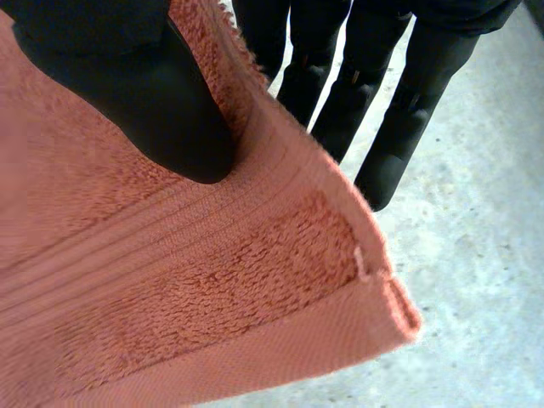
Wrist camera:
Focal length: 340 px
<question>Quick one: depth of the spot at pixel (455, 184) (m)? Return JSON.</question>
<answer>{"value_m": 0.756}</answer>
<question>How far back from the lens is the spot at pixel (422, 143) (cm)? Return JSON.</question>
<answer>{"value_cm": 73.8}</answer>
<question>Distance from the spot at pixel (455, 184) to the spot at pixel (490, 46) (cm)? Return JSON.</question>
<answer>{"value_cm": 47.0}</answer>
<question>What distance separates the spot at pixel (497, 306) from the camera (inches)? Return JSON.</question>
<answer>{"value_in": 28.6}</answer>
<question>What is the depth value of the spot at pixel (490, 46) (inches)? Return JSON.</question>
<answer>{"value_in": 36.4}</answer>
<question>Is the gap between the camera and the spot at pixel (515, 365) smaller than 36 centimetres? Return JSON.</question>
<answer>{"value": false}</answer>
